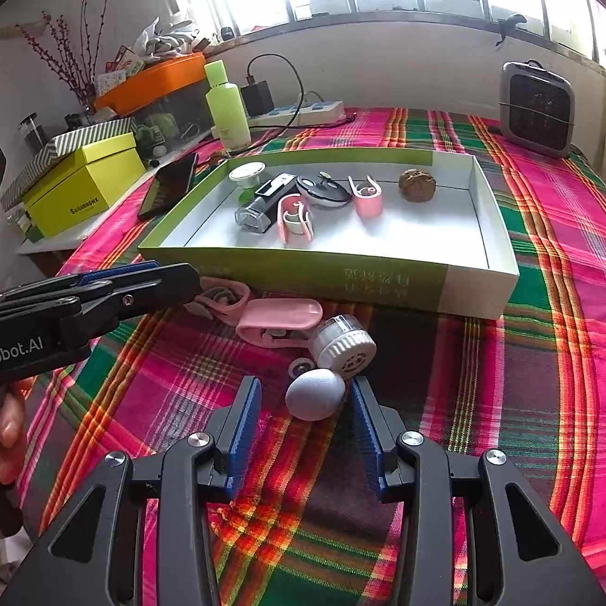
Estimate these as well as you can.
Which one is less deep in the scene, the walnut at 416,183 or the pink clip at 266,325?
The pink clip

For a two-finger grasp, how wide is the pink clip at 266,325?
Roughly 25mm

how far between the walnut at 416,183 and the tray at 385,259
Roughly 110mm

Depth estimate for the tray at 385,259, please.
Roughly 126mm

